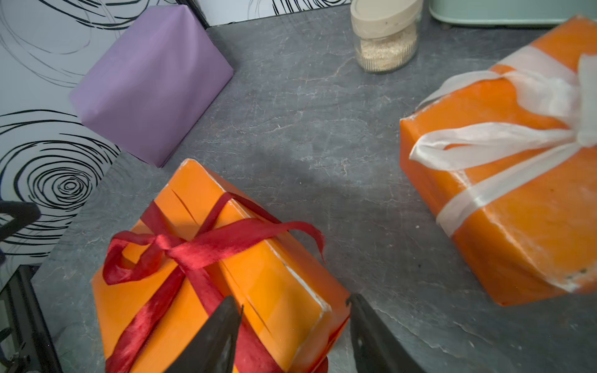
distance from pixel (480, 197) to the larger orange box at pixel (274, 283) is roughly 13 cm
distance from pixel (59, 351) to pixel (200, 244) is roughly 41 cm
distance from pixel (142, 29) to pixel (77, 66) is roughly 24 cm
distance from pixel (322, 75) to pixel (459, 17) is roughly 18 cm
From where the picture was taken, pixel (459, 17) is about 25 cm away.
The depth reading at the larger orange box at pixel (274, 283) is 12 cm.
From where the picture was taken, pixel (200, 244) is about 13 cm away.
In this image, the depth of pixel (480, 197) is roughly 13 cm.
